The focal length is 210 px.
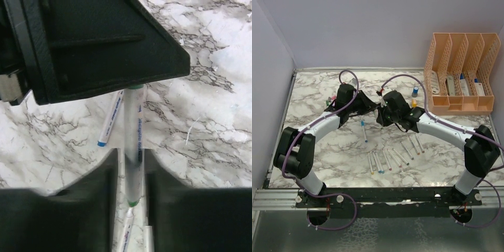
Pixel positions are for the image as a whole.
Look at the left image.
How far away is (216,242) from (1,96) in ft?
0.26

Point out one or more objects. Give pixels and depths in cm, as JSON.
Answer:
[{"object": "held pen", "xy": [133, 121], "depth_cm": 13.3}]

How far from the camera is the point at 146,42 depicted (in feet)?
0.35

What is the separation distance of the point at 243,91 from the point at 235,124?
0.04m

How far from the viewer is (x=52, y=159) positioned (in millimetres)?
319

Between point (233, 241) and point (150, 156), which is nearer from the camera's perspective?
point (233, 241)

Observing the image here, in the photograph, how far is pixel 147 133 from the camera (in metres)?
0.28

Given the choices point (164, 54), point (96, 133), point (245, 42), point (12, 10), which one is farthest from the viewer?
point (96, 133)

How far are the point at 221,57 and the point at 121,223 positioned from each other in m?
0.26

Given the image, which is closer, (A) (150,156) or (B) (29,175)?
(A) (150,156)

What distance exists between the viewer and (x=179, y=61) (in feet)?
0.39

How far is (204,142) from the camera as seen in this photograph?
0.26 metres

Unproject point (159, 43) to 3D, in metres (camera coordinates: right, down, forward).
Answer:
(0.018, -0.044, 0.110)

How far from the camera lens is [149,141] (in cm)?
27.7

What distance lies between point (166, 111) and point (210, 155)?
80 millimetres

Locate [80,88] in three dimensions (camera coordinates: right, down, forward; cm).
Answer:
(-2.1, -1.7, 9.9)

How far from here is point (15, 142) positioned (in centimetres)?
33.8

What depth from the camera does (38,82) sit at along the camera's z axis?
8.5cm
